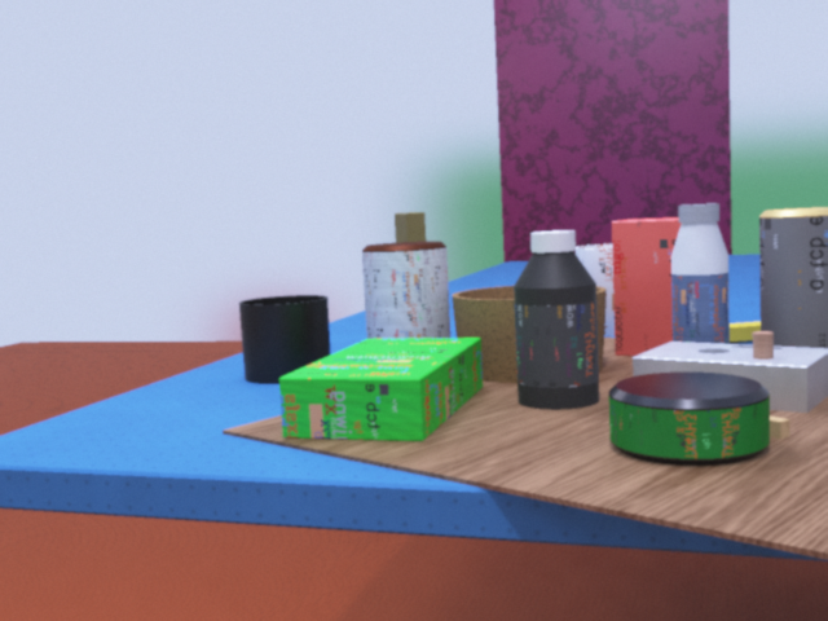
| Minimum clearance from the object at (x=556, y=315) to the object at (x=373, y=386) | 0.035 metres |
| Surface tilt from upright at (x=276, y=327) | 0° |
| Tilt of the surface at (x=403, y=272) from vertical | 0° |
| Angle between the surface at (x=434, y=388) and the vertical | 0° |
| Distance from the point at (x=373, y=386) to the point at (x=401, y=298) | 0.232 metres |
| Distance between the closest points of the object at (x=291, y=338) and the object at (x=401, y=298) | 0.032 metres |
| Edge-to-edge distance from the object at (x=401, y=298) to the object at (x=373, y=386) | 0.062 metres |
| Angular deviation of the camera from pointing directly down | 84° |
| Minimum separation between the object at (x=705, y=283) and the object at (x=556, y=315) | 0.102 metres |
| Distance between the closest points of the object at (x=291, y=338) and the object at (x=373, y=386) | 0.074 metres |
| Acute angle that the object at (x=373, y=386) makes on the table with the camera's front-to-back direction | 17° |
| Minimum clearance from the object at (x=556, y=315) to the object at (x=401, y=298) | 0.142 metres |
